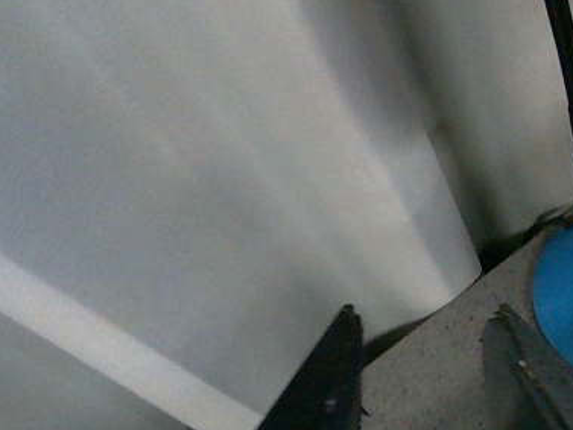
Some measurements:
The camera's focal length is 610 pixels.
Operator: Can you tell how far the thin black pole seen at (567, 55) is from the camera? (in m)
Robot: 0.248 metres or so.
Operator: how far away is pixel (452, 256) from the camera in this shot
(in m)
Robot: Approximately 0.389 metres.
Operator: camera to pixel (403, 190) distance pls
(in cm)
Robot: 32.5 centimetres, roughly.
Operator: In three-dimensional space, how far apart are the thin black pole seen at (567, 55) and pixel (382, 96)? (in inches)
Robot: Estimated: 3.4 inches.
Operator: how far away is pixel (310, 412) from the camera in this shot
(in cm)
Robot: Its depth is about 7.3 centimetres.
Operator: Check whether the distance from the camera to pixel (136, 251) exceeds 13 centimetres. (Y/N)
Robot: Y
